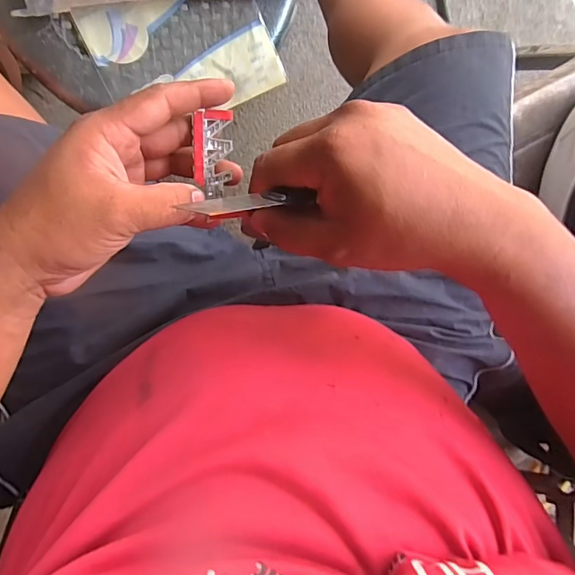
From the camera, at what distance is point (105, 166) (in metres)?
0.245

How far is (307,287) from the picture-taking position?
16.81 inches

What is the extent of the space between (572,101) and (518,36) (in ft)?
1.606

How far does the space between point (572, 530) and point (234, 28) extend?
2.308ft

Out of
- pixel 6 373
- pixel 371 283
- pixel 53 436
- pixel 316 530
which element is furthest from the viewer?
pixel 371 283

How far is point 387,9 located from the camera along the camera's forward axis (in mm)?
549

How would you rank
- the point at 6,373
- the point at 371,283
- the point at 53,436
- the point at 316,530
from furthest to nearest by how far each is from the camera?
the point at 371,283, the point at 53,436, the point at 6,373, the point at 316,530

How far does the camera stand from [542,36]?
931 mm

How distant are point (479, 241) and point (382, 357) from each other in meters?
0.117

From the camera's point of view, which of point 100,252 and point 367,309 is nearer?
point 100,252

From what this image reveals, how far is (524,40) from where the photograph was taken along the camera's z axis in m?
0.929

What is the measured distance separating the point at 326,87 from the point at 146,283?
0.636 m

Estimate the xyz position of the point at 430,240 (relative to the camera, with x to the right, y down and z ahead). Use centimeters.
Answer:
(7.2, -2.7, 24.7)

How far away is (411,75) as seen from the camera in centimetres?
45.4

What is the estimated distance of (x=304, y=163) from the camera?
9.76 inches

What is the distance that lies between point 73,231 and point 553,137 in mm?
561

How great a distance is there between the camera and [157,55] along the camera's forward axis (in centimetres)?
44.4

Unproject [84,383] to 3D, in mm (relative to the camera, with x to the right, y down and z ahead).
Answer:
(-166, 74, 380)

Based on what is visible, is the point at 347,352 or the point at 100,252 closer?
the point at 100,252

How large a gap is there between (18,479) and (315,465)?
256 millimetres

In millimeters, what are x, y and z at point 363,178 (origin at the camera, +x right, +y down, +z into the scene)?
(38, -57, 236)

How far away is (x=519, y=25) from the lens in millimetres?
919

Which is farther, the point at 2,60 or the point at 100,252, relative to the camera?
the point at 2,60
